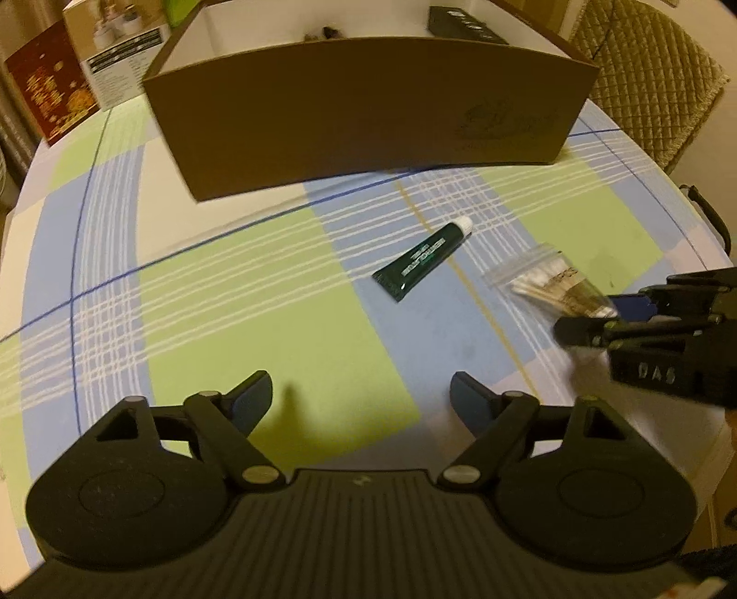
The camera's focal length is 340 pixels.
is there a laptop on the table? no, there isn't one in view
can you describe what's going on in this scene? a black robot gripper is over a table with a checked cloth in pastel colours, and a small tube is lying on the cloth. another black gripper on the right is by a small clear plastic packet. a big open box sits at the back, with a few other packages off to the left.
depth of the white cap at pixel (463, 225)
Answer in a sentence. It's roughly 0.234 meters from the lens.
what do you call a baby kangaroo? a joey
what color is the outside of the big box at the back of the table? it's brown.
